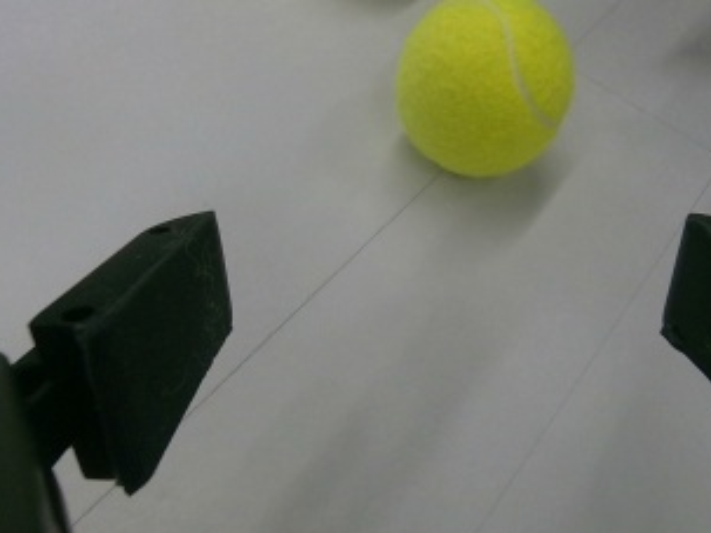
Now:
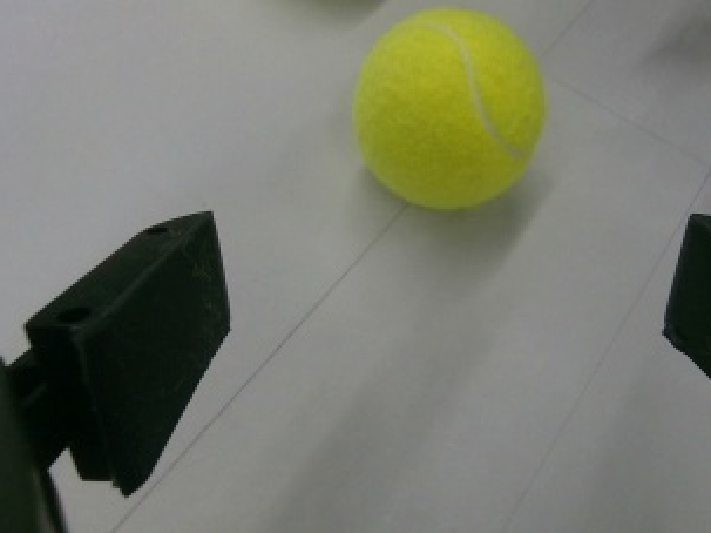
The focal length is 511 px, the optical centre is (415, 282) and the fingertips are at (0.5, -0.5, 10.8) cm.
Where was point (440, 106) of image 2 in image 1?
[481, 71]
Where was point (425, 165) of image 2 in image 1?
[463, 126]
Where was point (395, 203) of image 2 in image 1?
[428, 169]
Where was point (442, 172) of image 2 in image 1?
[478, 133]
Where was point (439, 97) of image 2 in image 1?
[481, 63]
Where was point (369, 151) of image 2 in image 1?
[410, 116]
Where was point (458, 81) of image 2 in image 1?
[499, 48]
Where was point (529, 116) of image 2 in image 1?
[560, 87]
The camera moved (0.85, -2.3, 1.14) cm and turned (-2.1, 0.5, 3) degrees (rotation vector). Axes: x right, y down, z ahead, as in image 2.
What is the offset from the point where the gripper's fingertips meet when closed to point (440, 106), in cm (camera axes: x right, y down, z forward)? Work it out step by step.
Match in image 1: (481, 71)
Lens distortion: small
Without the rotation = (481, 71) rotated by (2.1, -0.5, -3) degrees = (466, 46)
Parallax in y = 46 - 106 = -60 px
Pixels from centre = 46 - 282 = -236 px
Depth = (focal length * move down - pixels from centre * move ahead) / parallax = (511 * (-2.3) - (-236) * 1.14) / (-60) = (-1175.3 - (-269.04)) / (-60) = -906.26 / (-60) = 15.1 cm
Right of the camera = (x - centre x) * depth / focal length = (440 - 415) * 15.1 / 511 = 0.7 cm
Down from the camera = (y - centre y) * depth / focal length = (106 - 282) * 15.1 / 511 = -5.2 cm
From the fingertips = (right, down, depth) - fingertips = (0.7, -5.2, 15.1) - (0.5, -0.5, 10.8) = (0.2, -4.7, 4.3) cm
Would closing now pinch that exact spot? no
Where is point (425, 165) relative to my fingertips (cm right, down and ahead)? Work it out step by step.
Match in image 1: (463, 126)
Lens distortion: small
Without the rotation = (463, 126) rotated by (2.1, -0.5, -3) degrees = (450, 103)
Parallax in y = 103 - 165 = -62 px
Pixels from centre = 103 - 282 = -179 px
Depth = (focal length * move down - pixels from centre * move ahead) / parallax = (511 * (-2.3) - (-179) * 1.14) / (-62) = (-1175.3 - (-204.06)) / (-62) = -971.24 / (-62) = 15.7 cm
Right of the camera = (x - centre x) * depth / focal length = (425 - 415) * 15.7 / 511 = 0.3 cm
Down from the camera = (y - centre y) * depth / focal length = (165 - 282) * 15.7 / 511 = -3.6 cm
From the fingertips = (right, down, depth) - fingertips = (0.3, -3.6, 15.7) - (0.5, -0.5, 10.8) = (-0.2, -3.1, 4.9) cm
Would closing now pinch that exact spot? no
